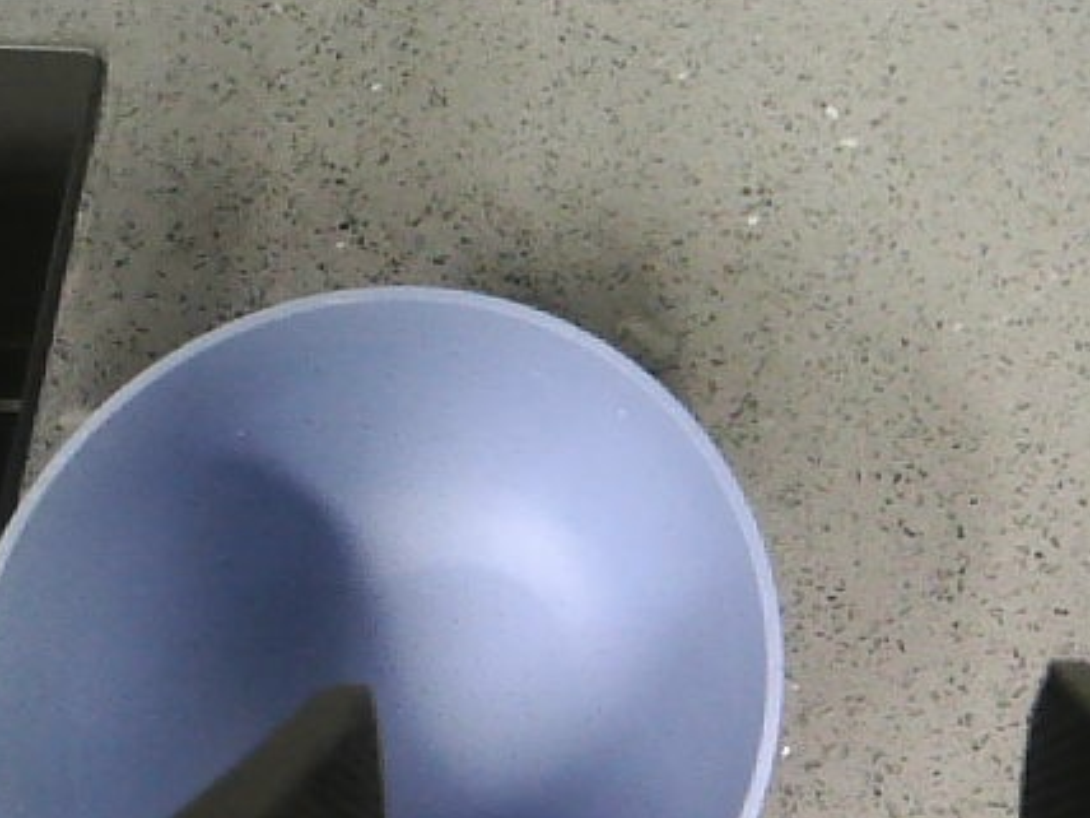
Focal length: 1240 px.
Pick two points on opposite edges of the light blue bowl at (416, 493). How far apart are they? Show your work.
Actual size ≈ 14.3 cm
Opposite edges: (20, 514), (755, 816)
Size in the image = sqrt((755 - 20)^2 + (816 - 514)^2) = 795 px
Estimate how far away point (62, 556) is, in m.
0.237
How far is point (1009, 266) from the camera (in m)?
0.334
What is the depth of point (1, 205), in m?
0.325
